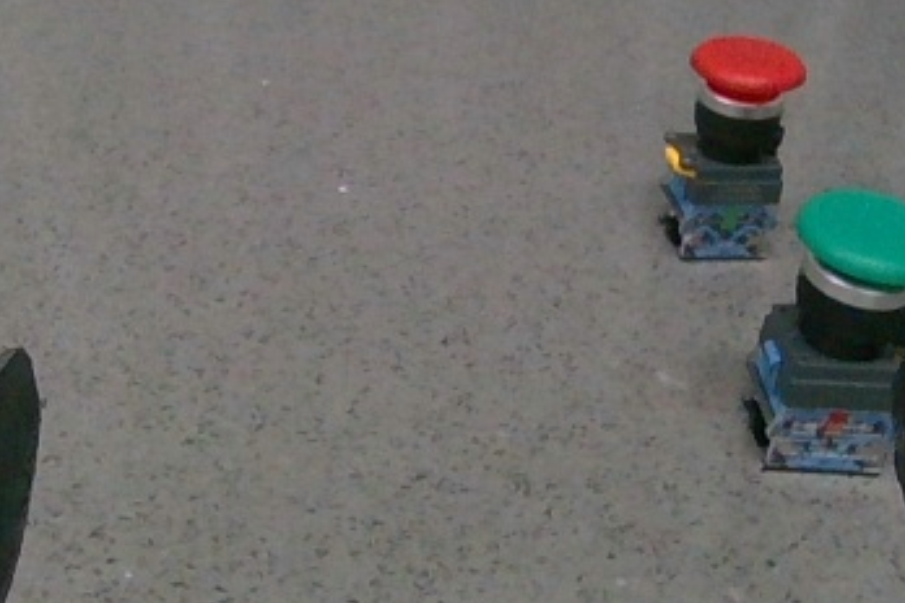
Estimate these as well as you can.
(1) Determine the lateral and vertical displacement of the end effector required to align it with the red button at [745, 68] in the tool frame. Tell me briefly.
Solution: The gripper should go 12.4 cm right and 8.0 cm down.
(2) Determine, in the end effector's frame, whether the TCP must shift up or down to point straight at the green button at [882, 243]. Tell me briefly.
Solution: Shift down.
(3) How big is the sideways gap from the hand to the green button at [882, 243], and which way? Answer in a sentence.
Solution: The left/right displacement of the green button at [882, 243] relative to the tool tip is 12.5 cm right.
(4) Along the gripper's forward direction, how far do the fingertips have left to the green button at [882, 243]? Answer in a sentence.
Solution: Projected onto the approach axis, the distance from the fingertips to the green button at [882, 243] comes to 13.7 cm.
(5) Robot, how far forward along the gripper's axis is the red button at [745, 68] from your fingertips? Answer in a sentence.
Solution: The forward distance from the fingertips along the gripper's axis to the red button at [745, 68] is 24.0 cm.
